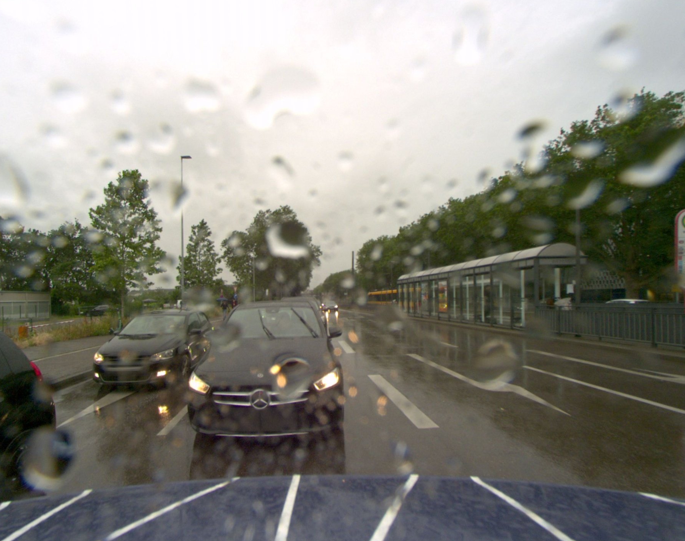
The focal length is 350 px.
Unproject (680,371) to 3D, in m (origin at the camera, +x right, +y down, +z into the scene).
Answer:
(6.61, 2.05, 7.73)

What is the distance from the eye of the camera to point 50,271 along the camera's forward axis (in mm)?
51695

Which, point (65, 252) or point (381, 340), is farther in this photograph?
point (65, 252)

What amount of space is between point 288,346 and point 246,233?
56684mm

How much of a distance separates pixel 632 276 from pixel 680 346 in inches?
1438

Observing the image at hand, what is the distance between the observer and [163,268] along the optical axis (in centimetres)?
1884

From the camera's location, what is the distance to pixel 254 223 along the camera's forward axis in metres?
59.4

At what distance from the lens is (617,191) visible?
34.9 m

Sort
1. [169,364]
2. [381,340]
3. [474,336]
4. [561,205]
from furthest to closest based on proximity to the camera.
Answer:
1. [561,205]
2. [474,336]
3. [381,340]
4. [169,364]

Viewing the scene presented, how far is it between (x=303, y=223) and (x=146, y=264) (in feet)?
154

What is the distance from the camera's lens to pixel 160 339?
21.7 feet

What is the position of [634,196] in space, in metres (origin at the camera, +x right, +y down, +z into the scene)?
(22.68, -5.65, 31.65)

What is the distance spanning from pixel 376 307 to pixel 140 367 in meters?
32.1

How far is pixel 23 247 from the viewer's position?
5044 cm

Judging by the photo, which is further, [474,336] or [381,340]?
[474,336]

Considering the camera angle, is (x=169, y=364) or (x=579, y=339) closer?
(x=169, y=364)

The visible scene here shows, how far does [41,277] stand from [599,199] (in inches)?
2823

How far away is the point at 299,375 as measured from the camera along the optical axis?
357 centimetres

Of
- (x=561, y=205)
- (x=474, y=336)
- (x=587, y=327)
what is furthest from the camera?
(x=561, y=205)

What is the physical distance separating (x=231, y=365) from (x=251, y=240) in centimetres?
5592

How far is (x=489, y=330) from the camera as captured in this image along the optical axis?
15184 mm

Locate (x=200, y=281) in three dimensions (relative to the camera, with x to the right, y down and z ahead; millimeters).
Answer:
(-13007, 961, 30181)

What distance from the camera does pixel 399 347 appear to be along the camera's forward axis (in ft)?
37.7
